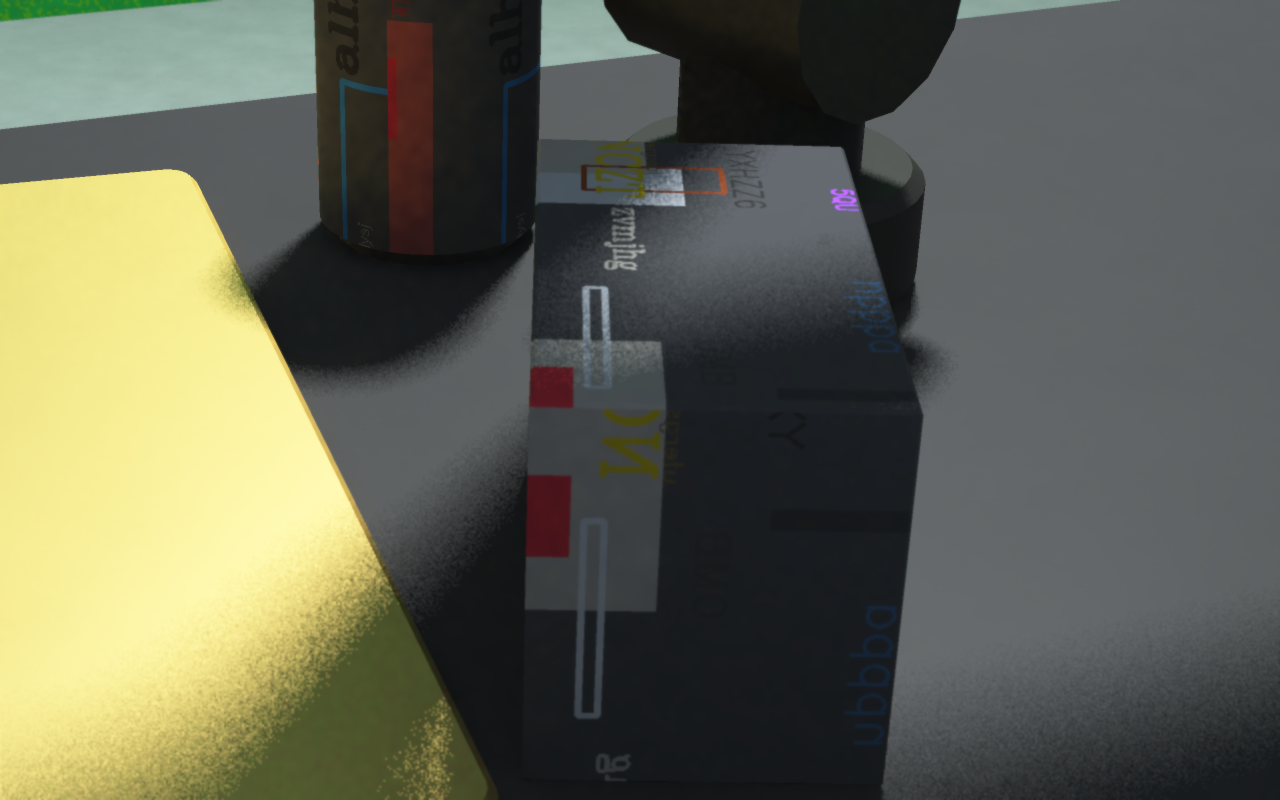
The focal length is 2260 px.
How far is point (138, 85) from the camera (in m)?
3.366
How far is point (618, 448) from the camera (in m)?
0.403
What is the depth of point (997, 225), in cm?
69.5
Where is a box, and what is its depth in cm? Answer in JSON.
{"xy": [712, 469], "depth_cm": 40.6}
